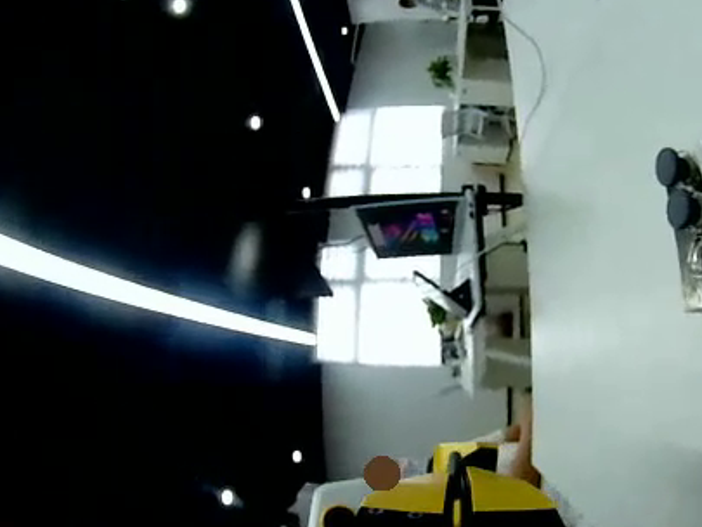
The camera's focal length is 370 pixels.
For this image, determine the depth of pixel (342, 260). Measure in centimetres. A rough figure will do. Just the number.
473

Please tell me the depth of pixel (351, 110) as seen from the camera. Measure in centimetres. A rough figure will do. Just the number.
497

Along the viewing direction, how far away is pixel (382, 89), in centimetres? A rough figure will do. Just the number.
491

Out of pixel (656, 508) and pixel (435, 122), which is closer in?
pixel (656, 508)

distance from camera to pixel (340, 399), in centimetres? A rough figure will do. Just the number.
439

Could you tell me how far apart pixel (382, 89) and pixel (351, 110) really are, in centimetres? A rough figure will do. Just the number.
54

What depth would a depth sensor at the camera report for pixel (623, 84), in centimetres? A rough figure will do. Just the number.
24

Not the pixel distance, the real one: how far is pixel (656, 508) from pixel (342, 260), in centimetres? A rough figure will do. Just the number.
459

